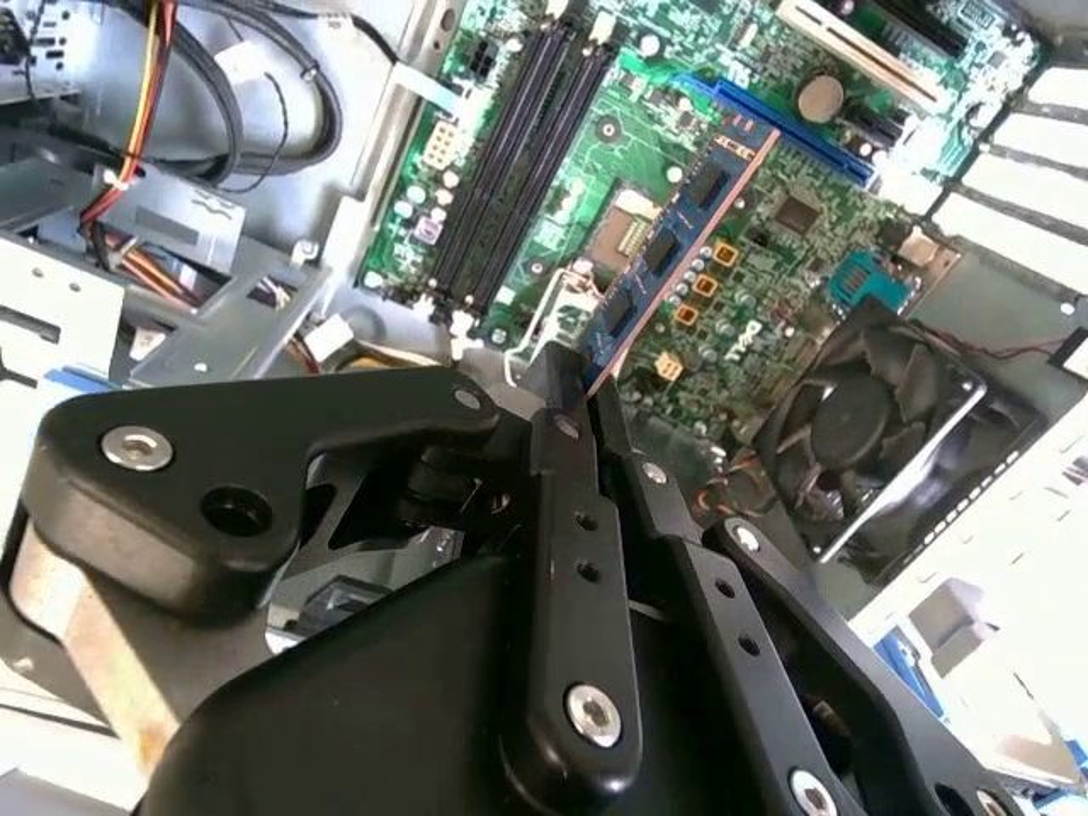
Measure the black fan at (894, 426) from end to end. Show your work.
Physical size ≈ 9.1 cm
Edge pixels: (808, 540), (952, 351)
Size in pixels = sqrt((952 - 808)^2 + (540 - 351)^2) = 238 px
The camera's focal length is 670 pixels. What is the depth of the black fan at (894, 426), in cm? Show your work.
Distance = focal length * physical size / size in pixels = 670 * 9.1 / 238 = 25.6 cm
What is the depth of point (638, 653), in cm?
8.1
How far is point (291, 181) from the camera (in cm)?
33.6
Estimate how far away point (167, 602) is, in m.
0.065
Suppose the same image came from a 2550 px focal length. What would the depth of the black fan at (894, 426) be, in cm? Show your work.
Distance = focal length * physical size / size in pixels = 2550 * 9.1 / 238 = 97.5 cm
